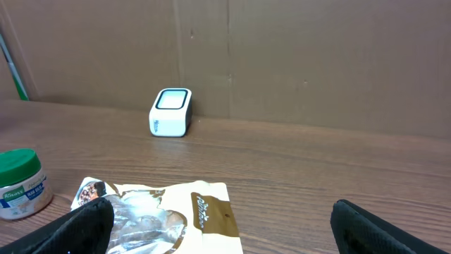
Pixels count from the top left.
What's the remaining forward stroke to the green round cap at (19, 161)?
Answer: 19.7 cm
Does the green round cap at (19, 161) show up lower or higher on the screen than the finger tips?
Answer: Higher
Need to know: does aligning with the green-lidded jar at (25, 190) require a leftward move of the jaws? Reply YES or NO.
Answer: YES
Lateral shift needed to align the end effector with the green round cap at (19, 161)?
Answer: Left by 29.0 cm
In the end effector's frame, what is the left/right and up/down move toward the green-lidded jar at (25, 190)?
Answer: Left by 28.2 cm / down by 14.6 cm
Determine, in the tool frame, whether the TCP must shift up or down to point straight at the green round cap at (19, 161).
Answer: Down
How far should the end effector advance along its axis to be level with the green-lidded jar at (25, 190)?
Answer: 18.1 cm
